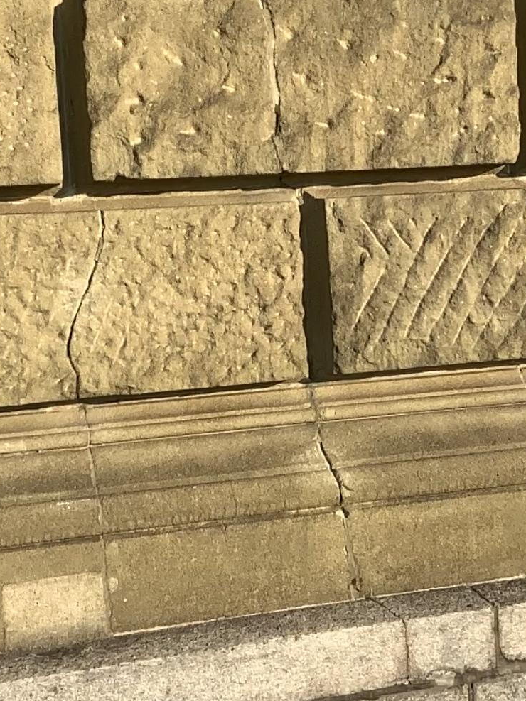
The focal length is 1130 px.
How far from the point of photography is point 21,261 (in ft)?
8.39

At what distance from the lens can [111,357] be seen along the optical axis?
265 centimetres

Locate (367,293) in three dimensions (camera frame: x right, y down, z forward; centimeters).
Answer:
(26, -14, 285)

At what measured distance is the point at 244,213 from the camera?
2707 mm

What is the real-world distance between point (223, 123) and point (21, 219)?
1.74ft

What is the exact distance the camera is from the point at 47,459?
262 cm

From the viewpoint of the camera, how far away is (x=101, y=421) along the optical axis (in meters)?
2.68

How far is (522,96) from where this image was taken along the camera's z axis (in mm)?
2867

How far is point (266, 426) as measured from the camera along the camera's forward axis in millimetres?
2766

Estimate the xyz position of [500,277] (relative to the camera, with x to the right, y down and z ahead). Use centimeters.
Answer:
(61, -19, 292)

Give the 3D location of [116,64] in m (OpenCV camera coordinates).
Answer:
(-0.34, -0.66, 2.58)

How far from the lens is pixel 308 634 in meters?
2.58

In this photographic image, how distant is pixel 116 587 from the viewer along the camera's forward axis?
2.58 metres
